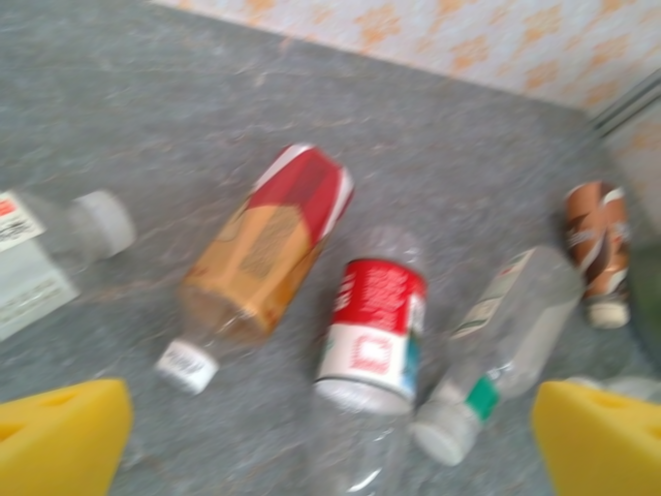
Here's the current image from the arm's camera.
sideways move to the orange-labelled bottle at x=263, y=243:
1.6 inches left
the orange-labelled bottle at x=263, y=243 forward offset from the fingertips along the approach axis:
6.2 inches
